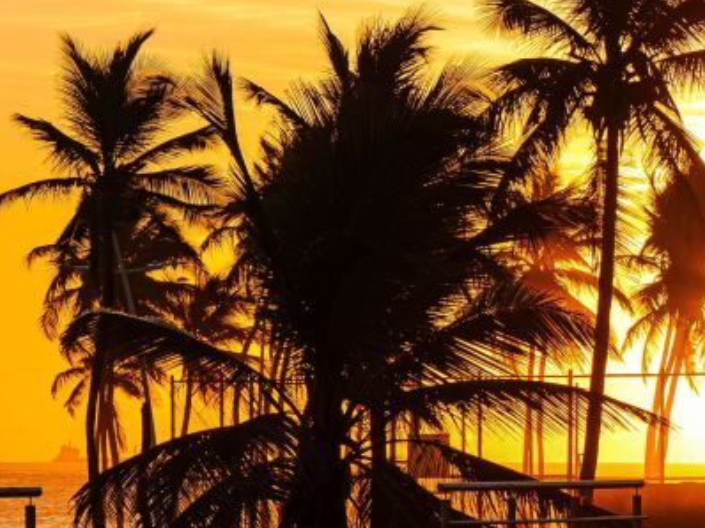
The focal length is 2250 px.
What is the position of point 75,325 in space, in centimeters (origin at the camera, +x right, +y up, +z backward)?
(-346, -77, -2836)

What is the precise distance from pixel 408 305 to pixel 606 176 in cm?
1466

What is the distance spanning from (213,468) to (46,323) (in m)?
42.1

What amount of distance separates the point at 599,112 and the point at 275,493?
1615 centimetres

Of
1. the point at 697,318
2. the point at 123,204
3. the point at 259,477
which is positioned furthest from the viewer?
the point at 697,318

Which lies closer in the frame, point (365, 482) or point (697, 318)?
point (365, 482)

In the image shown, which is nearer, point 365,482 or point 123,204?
point 365,482

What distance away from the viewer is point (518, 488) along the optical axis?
2384 cm

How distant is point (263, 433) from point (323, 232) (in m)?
2.70

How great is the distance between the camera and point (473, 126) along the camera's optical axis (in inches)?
1159

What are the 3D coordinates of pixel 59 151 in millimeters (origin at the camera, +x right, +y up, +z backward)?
(-7420, 2841, -57719)

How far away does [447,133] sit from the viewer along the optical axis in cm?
2888

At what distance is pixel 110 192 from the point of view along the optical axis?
2255 inches

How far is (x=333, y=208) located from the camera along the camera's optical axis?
2867 cm

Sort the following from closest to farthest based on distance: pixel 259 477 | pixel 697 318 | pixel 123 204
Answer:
pixel 259 477 < pixel 123 204 < pixel 697 318

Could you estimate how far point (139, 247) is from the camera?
259 feet

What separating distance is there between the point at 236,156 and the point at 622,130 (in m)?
15.0

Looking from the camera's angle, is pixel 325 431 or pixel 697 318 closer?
pixel 325 431

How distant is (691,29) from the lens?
42.0 meters

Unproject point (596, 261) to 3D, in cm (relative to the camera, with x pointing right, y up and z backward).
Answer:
(647, 8, -5956)

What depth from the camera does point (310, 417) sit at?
2855 cm

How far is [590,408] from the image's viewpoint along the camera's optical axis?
32.5 meters

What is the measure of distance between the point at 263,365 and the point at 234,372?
0.40 metres
